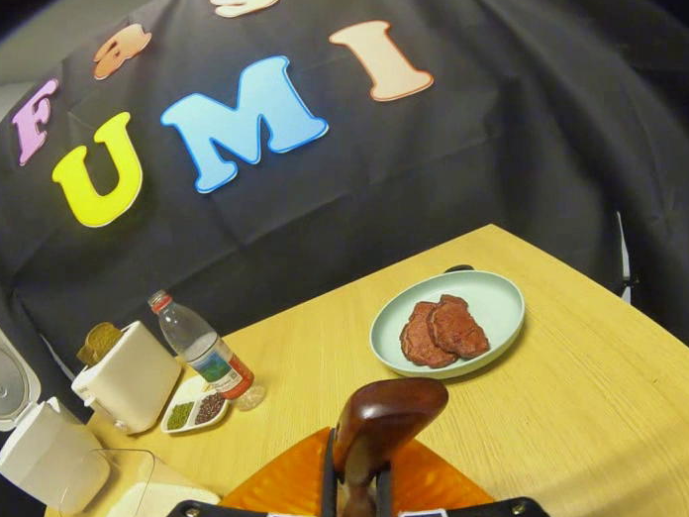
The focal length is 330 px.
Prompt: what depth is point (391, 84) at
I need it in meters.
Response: about 0.615 m

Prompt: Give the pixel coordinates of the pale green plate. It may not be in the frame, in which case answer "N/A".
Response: (484, 294)

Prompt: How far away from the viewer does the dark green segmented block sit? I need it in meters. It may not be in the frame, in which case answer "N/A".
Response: N/A

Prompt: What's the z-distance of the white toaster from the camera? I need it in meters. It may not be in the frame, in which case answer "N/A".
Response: about 0.434 m

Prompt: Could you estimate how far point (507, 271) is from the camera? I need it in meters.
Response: about 0.455 m

